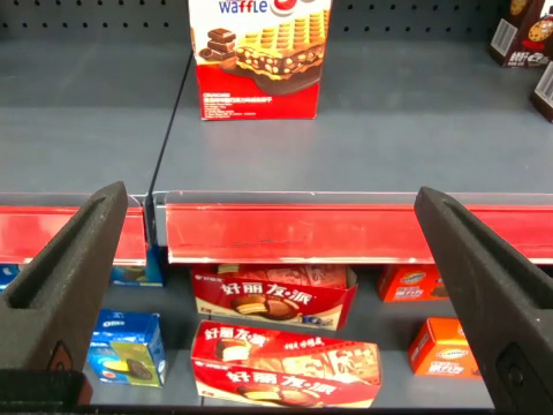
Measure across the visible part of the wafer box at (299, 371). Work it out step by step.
True span ≈ 24.5 cm
Edge pixels: (192, 357), (380, 383)
Span in the image = √((380 − 192)² + (383 − 357)²) = 190 px
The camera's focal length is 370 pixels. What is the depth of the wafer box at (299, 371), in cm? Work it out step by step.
Depth = focal length × true span ÷ span in the image = 370 × 24.5 ÷ 190 = 47.7 cm
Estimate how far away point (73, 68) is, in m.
0.411
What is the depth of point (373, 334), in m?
0.624
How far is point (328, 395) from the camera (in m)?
0.490
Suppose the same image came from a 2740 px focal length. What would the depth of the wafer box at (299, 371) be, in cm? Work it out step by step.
Depth = focal length × true span ÷ span in the image = 2740 × 24.5 ÷ 190 = 353.3 cm
